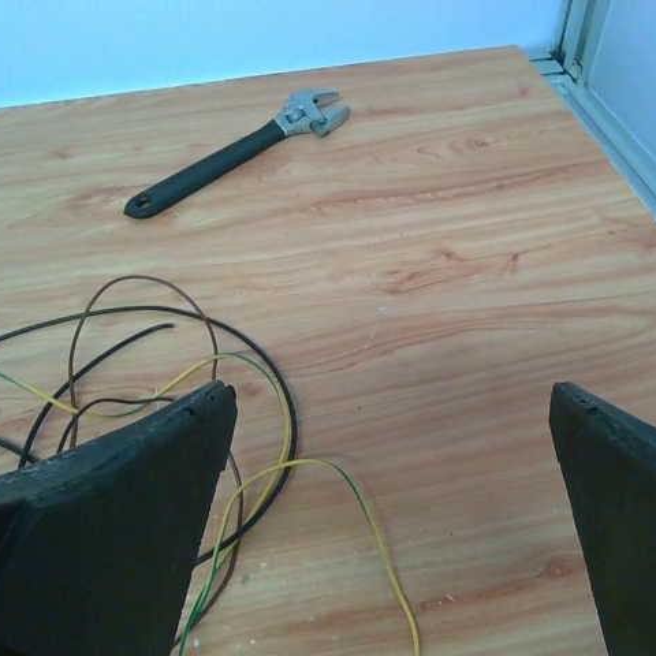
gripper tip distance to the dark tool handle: 0.28 meters
